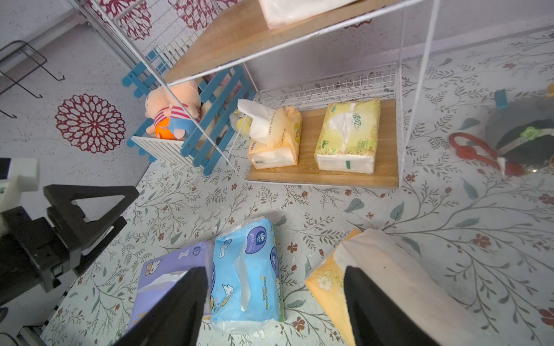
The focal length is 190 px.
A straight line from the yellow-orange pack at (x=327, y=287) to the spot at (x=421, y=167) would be 24 centimeters long.
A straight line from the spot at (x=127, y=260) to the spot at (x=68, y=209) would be 35 centimeters long.
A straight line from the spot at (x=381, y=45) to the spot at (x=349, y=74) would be 9 centimeters long.
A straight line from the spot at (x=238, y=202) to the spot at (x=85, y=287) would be 43 centimeters long.
